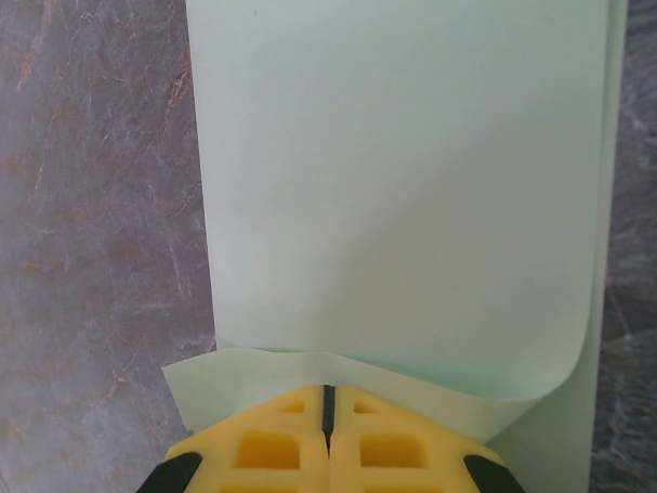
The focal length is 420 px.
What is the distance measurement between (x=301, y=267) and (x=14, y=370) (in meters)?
0.382

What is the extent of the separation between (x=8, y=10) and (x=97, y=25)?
0.389 feet

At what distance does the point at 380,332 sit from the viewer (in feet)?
0.278

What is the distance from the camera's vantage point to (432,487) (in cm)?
5.7

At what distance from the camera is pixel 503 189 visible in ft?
0.211

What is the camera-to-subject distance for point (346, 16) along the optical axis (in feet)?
0.259

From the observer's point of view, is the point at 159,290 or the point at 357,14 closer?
the point at 357,14

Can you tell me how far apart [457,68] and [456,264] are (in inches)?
1.24

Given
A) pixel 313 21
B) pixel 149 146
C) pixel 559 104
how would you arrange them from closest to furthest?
pixel 559 104
pixel 313 21
pixel 149 146

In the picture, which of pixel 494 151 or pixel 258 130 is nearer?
pixel 494 151

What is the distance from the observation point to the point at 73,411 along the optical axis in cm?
25.3

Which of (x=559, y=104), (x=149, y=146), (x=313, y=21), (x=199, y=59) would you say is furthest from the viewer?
(x=149, y=146)

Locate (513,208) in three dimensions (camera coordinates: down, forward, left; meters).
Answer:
(-0.006, 0.064, -0.028)

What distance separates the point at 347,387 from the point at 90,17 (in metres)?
0.161

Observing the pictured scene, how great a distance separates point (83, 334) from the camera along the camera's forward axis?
8.50 inches

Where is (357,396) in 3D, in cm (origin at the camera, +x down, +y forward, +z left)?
(3.0, 8.4, -0.6)

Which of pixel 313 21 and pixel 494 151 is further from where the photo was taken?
pixel 313 21

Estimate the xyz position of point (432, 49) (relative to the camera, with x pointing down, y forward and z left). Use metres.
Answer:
(-0.032, 0.069, -0.017)

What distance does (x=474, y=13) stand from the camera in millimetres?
63

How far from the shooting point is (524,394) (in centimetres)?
6.7

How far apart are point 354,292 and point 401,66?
0.044 metres

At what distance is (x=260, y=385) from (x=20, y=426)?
397 millimetres

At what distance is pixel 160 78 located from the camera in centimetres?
12.8
